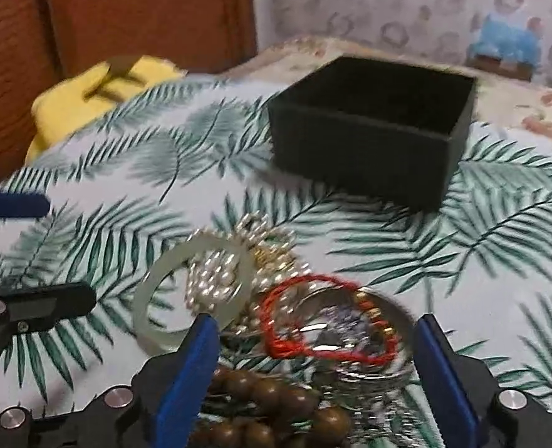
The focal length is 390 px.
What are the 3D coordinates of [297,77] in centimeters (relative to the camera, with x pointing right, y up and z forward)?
(6.1, 46.6, 117.0)

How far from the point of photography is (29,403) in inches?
6.32

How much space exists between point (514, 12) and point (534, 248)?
1.99 metres

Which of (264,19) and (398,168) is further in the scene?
(264,19)

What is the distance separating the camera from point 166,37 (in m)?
1.08

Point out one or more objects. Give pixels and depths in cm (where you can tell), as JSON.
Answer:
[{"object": "yellow plush toy", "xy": [105, 86], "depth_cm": 70.5}, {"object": "pale jade bangle", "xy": [187, 286]}, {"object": "red cord bracelet", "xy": [324, 323]}, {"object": "pearl necklace", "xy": [217, 279]}, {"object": "empty black box", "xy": [371, 130], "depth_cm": 22.0}]

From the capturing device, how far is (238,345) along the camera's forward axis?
0.598 ft

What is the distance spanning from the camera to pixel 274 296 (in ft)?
0.57

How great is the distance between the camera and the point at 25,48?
72.1 centimetres

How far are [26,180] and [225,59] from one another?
3.787 feet

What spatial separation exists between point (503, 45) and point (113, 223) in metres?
2.01

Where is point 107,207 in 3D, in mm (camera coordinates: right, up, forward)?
(-133, 13, 285)

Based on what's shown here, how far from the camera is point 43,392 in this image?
0.547 ft

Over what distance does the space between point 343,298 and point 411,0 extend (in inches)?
82.59

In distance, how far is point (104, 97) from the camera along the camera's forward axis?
698mm

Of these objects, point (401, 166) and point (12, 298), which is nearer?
point (12, 298)

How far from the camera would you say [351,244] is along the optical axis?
225 millimetres

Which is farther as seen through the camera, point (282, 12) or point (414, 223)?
point (282, 12)
